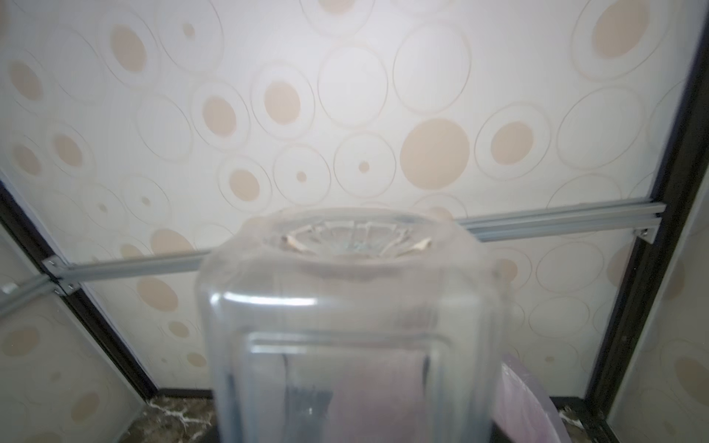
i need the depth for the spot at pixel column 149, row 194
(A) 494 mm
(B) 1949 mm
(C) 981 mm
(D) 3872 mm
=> (A) 494 mm
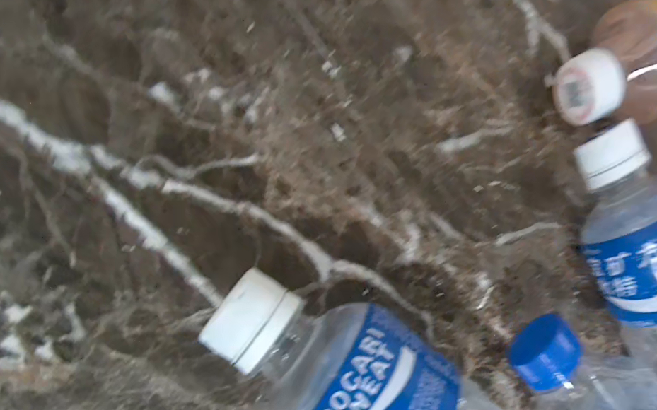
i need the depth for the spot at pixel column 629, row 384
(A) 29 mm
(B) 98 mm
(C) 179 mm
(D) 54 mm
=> (C) 179 mm
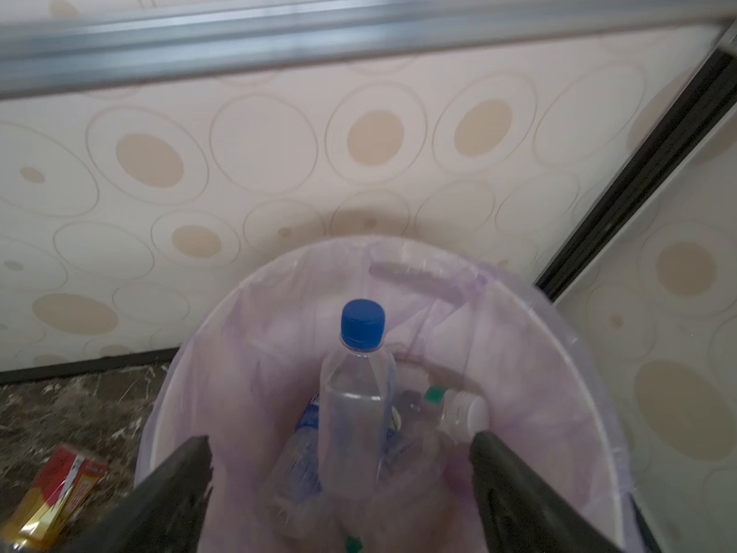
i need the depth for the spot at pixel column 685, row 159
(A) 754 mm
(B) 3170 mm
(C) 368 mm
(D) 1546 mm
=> (C) 368 mm
